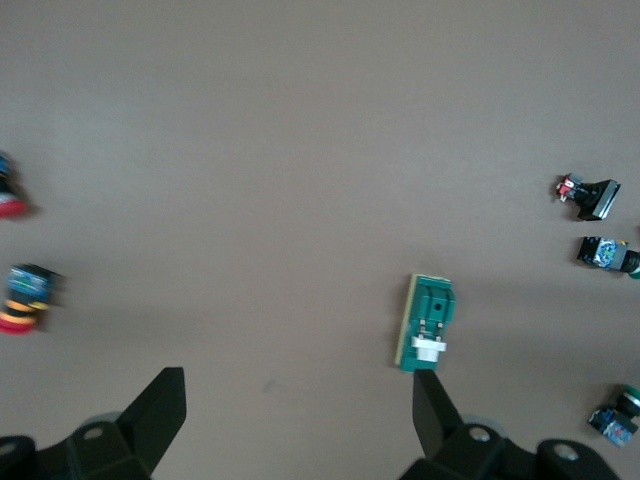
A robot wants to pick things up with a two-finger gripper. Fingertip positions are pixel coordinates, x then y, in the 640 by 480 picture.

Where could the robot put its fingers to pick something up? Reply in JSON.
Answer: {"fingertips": [[577, 165], [577, 228]]}

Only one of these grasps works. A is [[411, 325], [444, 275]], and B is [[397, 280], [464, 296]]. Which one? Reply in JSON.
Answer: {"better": "B", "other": "finger_hits_object"}

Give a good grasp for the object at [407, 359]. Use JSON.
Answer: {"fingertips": [[390, 325], [454, 327]]}

